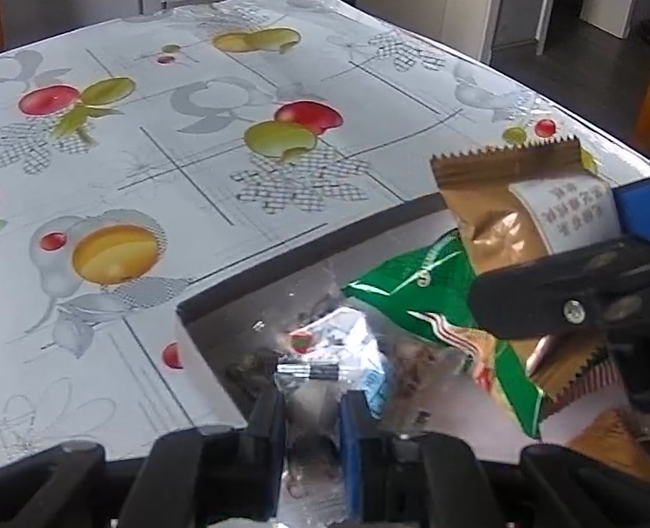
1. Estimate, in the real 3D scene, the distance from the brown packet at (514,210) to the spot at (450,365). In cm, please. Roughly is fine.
That's roughly 14 cm.
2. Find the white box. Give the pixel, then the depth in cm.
(207,343), 28 cm
